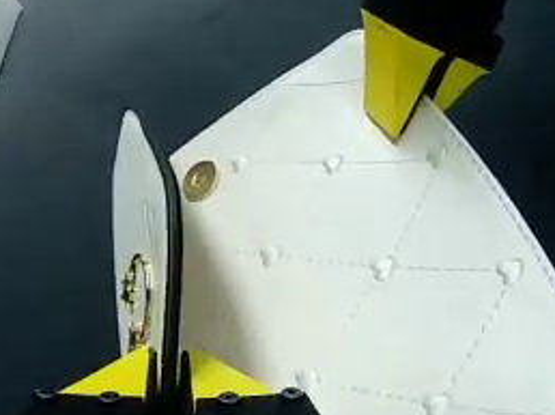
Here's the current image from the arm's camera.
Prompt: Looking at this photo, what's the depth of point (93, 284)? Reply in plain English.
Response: Point (93, 284) appears at a camera distance of 24.1 cm.

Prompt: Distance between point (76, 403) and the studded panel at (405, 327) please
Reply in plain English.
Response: Point (76, 403) and the studded panel at (405, 327) are 9.2 cm apart.

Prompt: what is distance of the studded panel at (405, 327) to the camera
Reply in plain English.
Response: In camera coordinates, the studded panel at (405, 327) has a depth of 12.9 cm.

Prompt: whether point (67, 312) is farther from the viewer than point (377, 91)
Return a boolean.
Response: true

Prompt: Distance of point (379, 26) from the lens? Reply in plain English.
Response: Along the camera's viewing axis, point (379, 26) is 14.4 cm out.

